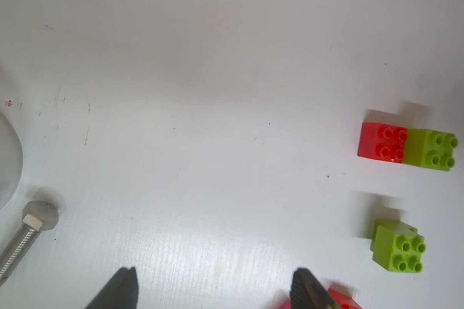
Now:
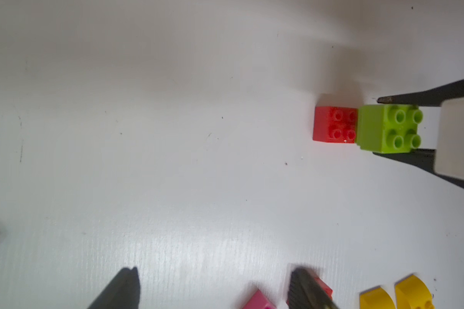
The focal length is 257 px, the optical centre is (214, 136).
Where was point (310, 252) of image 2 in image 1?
[344, 270]
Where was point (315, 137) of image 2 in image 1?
[360, 153]
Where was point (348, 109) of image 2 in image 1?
[398, 128]
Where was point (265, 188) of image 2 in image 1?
[305, 199]
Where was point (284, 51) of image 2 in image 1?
[336, 64]
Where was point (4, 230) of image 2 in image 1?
[64, 205]
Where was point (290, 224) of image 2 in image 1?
[327, 238]
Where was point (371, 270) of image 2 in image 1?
[407, 299]
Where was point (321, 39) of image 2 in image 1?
[375, 55]
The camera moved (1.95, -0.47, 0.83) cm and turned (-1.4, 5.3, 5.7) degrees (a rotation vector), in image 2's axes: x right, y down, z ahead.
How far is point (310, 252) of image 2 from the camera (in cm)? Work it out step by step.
Match in image 1: (344, 270)
Lens distortion: small, but non-square pixels can throw off triangulation
Estimated depth ≈ 26.4 cm
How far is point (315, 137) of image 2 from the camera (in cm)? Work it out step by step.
Match in image 1: (360, 153)
Lens distortion: small
Without the rotation = (360, 153) rotated by (1.4, -5.3, -5.7) degrees = (331, 133)
Parallax in x = 331 - 315 = 16 px
Pixels from centre = 331 - 214 = 117 px
Depth = (focal length × move right - pixels from centre × move ahead) / parallax = (257 × 1.95 - 117 × 0.83) / 16 = (501.15 - 97.11) / 16 = 404.04 / 16 = 25.3 cm
